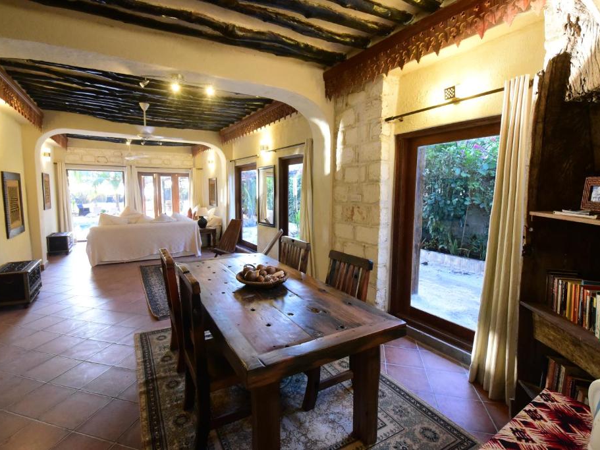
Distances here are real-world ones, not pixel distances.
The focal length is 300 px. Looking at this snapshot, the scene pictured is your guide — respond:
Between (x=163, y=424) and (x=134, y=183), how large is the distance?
8541 mm

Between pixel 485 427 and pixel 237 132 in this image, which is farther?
pixel 237 132

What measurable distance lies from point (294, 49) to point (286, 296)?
7.15 feet

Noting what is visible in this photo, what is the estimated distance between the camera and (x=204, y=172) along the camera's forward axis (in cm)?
867

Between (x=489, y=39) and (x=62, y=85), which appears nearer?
(x=489, y=39)

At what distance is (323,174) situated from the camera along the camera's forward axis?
11.4ft

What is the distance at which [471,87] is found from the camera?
223 cm

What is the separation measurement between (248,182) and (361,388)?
201 inches

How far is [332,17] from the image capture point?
2236mm

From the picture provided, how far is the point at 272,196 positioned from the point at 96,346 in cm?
325

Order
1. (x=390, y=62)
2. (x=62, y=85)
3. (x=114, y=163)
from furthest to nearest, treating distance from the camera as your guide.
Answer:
(x=114, y=163) > (x=62, y=85) > (x=390, y=62)

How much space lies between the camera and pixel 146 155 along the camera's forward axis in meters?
8.65

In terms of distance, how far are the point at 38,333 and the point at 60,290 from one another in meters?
1.40

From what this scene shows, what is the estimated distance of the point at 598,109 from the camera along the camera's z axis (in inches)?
54.6

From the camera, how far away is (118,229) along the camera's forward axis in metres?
5.23

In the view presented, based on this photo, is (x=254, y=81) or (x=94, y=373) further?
(x=254, y=81)

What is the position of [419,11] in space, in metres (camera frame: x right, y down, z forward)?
(0.88, -1.58, 2.29)

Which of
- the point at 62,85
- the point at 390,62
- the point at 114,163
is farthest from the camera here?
the point at 114,163

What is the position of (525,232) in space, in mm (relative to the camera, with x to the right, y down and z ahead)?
(1049, 34, 1457)

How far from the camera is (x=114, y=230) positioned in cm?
520

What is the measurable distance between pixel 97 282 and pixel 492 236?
483 centimetres

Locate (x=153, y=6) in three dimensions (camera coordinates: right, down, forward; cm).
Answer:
(-100, -149, 203)

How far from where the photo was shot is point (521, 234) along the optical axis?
188cm
